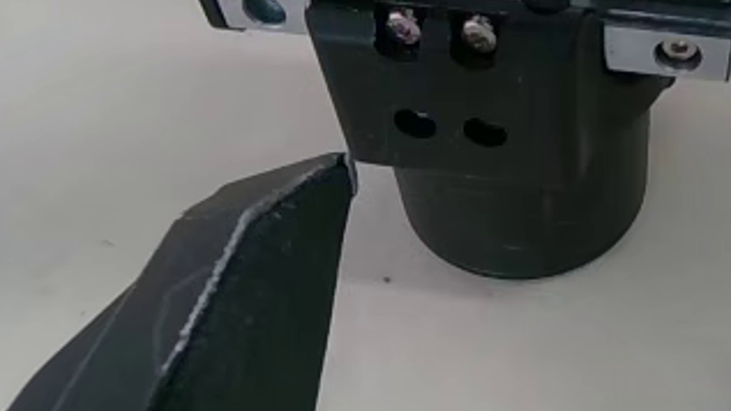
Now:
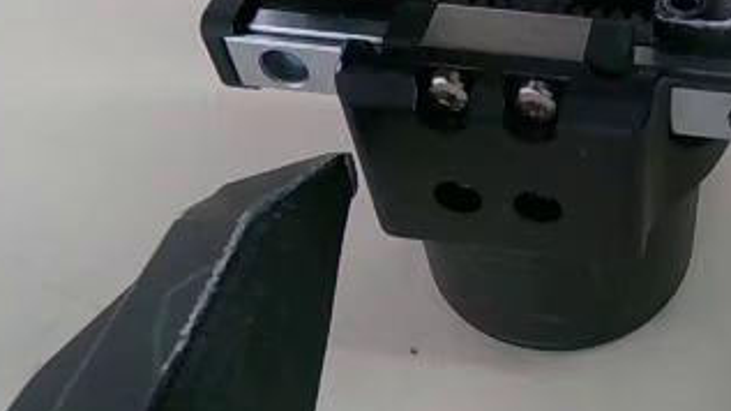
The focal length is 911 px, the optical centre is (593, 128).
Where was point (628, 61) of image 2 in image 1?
[563, 0]
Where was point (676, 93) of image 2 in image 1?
[608, 31]
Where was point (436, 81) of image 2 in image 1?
[393, 17]
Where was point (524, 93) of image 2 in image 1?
[468, 26]
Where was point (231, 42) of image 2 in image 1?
out of view
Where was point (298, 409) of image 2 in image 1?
on the gripper
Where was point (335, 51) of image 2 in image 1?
out of view
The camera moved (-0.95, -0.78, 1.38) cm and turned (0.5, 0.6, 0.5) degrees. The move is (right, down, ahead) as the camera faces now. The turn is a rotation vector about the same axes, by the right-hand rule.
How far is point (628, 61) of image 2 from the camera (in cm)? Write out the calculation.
In image 1: (563, 0)
Lens distortion: small
Corrected for the turn = (563, 0) rotated by (-0.5, -0.6, -0.5) degrees = (552, 8)
Disparity in x = 552 − 628 = -76 px
Pixels from centre = 552 − 593 = -41 px
Depth = (focal length × move right − pixels from centre × move ahead) ÷ disparity = (911 × (-0.95) − (-41) × 1.38) ÷ (-76) = (-865.45 − (-56.58)) ÷ (-76) = -808.87 ÷ (-76) = 10.6 cm
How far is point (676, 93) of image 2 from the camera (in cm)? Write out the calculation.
In image 1: (608, 31)
Lens distortion: small
Corrected for the turn = (608, 31) rotated by (-0.5, -0.6, -0.5) degrees = (598, 39)
Disparity in x = 598 − 676 = -78 px
Pixels from centre = 598 − 593 = 5 px
Depth = (focal length × move right − pixels from centre × move ahead) ÷ disparity = (911 × (-0.95) − 5 × 1.38) ÷ (-78) = (-865.45 − 6.9) ÷ (-78) = -872.35 ÷ (-78) = 11.2 cm
